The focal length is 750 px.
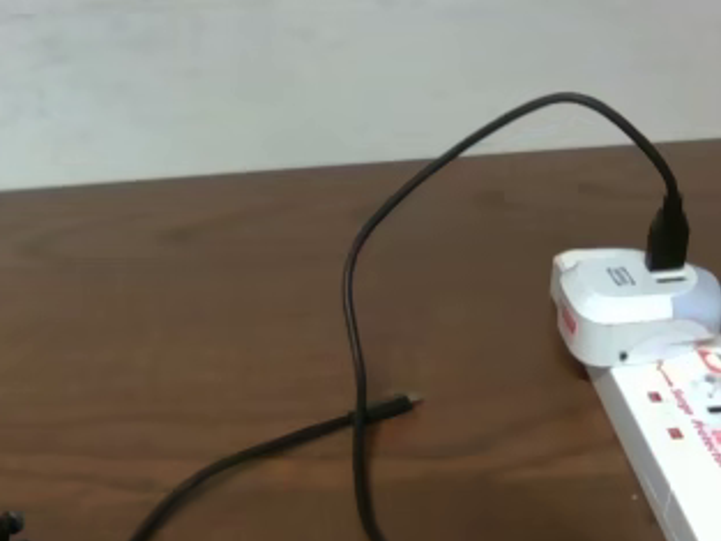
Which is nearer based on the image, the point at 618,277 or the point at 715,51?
the point at 618,277

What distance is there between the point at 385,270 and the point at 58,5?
1.043ft

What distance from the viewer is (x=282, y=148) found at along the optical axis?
1.985 feet

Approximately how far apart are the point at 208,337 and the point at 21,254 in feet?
0.621

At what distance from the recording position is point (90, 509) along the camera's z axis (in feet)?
1.037

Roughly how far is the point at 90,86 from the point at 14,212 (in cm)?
11.6

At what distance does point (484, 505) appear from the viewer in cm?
30.2

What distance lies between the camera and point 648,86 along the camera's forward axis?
23.04 inches

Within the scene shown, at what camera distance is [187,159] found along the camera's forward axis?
1.990 feet

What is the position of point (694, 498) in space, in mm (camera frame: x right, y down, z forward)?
(120, 82, 268)

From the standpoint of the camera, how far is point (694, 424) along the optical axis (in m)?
0.297

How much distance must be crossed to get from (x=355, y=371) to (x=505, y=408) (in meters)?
0.076

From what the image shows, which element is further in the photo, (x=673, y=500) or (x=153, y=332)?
(x=153, y=332)

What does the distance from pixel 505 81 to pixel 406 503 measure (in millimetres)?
379

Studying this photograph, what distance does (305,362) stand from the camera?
1.291 ft

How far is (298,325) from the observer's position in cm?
42.4

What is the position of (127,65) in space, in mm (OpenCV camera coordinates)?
(-178, -157, 569)

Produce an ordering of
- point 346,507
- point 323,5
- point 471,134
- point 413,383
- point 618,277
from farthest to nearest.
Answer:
point 471,134 → point 323,5 → point 413,383 → point 618,277 → point 346,507

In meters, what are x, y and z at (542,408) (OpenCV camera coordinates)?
(0.085, 0.065, 0.350)

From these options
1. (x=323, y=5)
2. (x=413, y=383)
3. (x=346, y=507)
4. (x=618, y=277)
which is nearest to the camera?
(x=346, y=507)

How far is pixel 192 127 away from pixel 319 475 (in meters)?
0.356

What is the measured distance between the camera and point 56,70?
56.9 cm

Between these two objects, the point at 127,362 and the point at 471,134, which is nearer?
the point at 127,362
